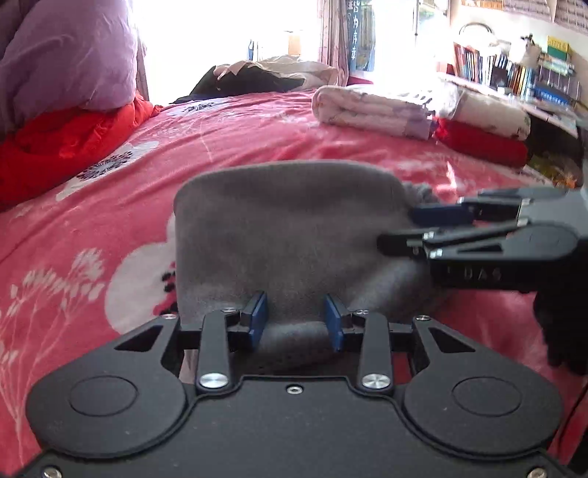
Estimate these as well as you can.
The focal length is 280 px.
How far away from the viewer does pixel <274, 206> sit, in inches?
It's roughly 7.4 inches from the lens.
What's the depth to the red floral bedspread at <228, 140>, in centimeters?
That's 43.8 centimeters.
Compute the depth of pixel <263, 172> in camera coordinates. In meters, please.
0.194 meters.
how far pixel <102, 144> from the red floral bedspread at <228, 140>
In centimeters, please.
Around 29.1 centimeters, point to point.
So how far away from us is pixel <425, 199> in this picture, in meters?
Around 0.228 meters.
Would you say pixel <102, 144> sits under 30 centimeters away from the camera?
No
